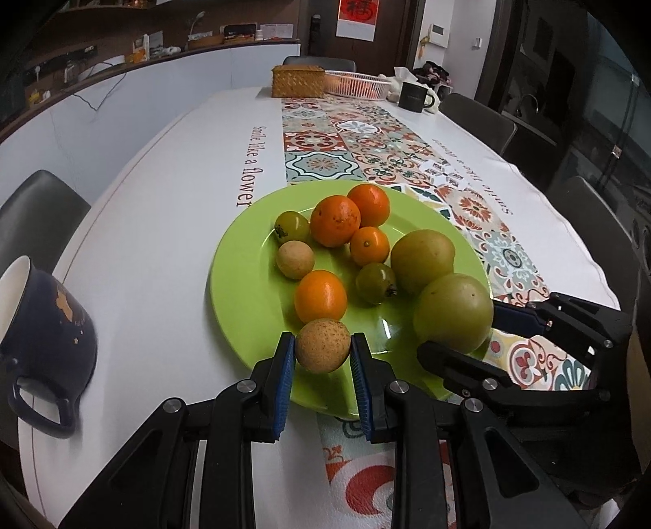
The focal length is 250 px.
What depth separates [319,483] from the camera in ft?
0.343

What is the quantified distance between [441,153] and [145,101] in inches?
57.24

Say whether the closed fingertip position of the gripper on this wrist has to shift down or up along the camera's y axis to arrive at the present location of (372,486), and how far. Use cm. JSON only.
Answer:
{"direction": "down", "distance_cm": 8.5}

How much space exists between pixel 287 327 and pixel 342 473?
0.098 m

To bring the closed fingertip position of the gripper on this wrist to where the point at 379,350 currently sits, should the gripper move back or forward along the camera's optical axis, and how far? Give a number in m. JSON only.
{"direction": "forward", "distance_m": 0.024}

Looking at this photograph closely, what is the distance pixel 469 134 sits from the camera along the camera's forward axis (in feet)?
1.964

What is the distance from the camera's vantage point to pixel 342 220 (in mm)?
182

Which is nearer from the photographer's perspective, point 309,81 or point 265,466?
point 265,466

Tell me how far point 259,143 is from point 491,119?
73.8cm

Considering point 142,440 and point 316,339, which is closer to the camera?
point 142,440

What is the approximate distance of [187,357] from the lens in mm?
143

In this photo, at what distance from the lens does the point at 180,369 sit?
137mm

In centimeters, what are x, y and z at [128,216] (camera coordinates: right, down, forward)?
(-23.3, -7.3, 22.8)

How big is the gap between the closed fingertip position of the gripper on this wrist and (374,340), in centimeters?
4.5

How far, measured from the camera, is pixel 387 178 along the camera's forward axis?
30.4 cm

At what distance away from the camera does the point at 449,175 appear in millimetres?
346

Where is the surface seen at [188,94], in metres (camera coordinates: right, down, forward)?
(-0.942, -1.279, 1.219)

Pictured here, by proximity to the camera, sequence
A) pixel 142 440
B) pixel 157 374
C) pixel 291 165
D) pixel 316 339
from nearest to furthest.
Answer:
1. pixel 142 440
2. pixel 316 339
3. pixel 157 374
4. pixel 291 165

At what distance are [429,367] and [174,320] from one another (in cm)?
17.2

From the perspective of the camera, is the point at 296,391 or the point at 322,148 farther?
the point at 322,148

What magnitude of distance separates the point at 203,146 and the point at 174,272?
281 millimetres

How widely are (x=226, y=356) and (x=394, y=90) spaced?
942 millimetres

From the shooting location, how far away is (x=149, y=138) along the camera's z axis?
3.243 ft

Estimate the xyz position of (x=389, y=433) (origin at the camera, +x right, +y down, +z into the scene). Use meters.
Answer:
(0.021, 0.049, 0.066)

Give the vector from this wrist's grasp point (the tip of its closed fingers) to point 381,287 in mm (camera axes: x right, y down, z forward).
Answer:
(38, -28, 27)

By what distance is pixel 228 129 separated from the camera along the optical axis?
404 mm

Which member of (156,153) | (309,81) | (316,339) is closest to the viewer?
(316,339)
